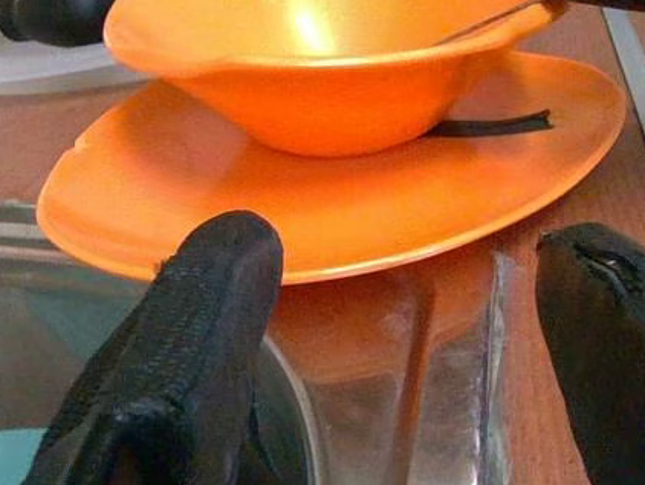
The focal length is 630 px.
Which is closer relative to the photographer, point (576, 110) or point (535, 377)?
point (535, 377)

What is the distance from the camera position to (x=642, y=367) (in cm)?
6.8

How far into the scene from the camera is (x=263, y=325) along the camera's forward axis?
93 millimetres

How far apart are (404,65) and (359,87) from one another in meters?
0.02

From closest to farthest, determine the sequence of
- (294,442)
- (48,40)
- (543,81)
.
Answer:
(294,442) < (543,81) < (48,40)

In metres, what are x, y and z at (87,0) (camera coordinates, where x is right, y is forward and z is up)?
(-0.135, 0.348, 0.139)

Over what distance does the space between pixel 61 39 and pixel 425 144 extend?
23.8 centimetres

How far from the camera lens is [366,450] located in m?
0.15

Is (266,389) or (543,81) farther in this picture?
(543,81)

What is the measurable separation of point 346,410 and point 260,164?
0.398ft

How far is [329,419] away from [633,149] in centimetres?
17.8

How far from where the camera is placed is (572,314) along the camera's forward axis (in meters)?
0.09

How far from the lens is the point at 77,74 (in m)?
0.36

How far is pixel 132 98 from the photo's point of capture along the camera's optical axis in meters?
0.29

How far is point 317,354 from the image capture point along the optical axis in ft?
0.59

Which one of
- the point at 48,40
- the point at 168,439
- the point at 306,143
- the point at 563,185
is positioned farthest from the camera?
the point at 48,40

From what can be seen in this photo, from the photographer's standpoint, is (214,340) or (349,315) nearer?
(214,340)

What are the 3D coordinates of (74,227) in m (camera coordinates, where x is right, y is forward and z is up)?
(-0.082, 0.205, 0.005)

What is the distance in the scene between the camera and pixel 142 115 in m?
0.28

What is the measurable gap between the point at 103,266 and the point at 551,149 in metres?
0.16

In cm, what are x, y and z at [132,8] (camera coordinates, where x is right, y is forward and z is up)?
(-8.3, 26.2, 10.1)

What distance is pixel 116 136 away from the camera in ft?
0.87

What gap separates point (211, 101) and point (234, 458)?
0.15 meters
